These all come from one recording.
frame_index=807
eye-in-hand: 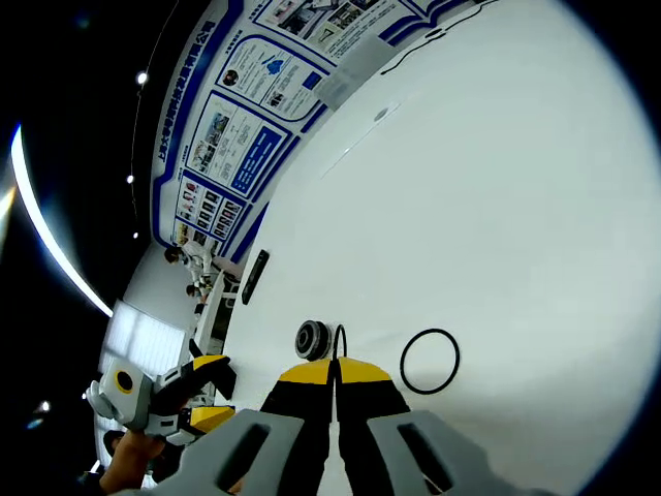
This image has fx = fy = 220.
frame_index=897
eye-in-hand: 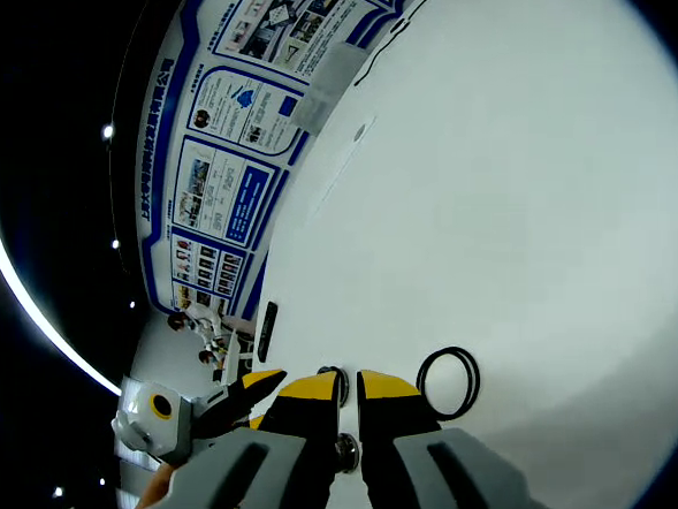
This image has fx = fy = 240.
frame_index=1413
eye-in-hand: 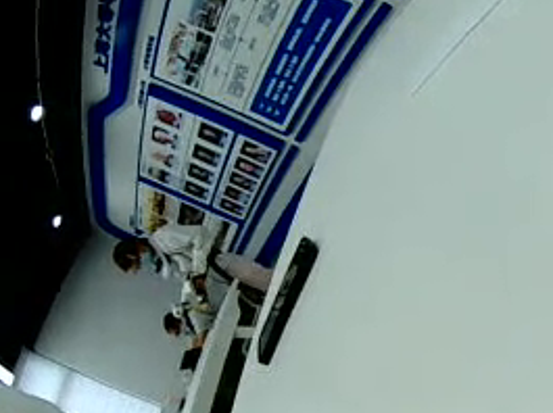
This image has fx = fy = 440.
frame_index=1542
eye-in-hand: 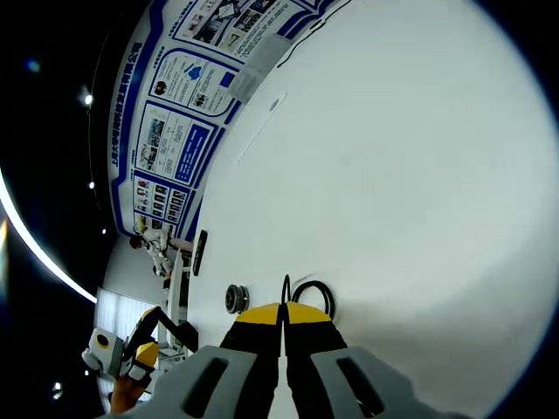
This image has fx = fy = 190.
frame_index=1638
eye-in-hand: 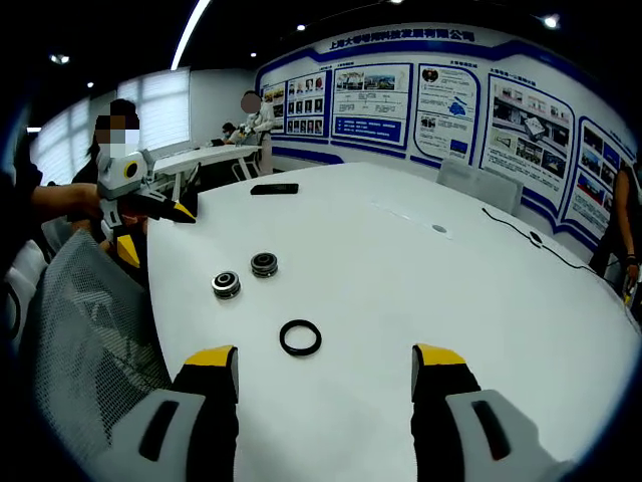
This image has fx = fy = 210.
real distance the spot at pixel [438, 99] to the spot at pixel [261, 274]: 8 feet
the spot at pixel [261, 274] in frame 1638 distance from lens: 1 foot
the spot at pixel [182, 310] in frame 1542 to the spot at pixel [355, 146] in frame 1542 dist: 10 feet
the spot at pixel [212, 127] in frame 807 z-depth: 6 feet
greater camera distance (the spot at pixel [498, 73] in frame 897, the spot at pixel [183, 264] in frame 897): The spot at pixel [183, 264] in frame 897
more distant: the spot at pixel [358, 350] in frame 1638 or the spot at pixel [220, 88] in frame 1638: The spot at pixel [220, 88] in frame 1638
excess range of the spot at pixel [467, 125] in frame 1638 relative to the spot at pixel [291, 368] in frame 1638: 4 feet
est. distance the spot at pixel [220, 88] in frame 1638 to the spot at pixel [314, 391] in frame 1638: 16 feet
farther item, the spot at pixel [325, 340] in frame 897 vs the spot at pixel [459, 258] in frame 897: The spot at pixel [325, 340] in frame 897
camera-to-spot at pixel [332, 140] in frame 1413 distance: 3 feet
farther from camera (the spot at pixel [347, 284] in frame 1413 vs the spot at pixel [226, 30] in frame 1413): The spot at pixel [226, 30] in frame 1413
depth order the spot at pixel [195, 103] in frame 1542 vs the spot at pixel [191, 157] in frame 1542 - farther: The spot at pixel [191, 157] in frame 1542
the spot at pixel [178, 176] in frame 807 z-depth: 8 feet
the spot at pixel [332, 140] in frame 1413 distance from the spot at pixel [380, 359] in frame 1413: 2 feet
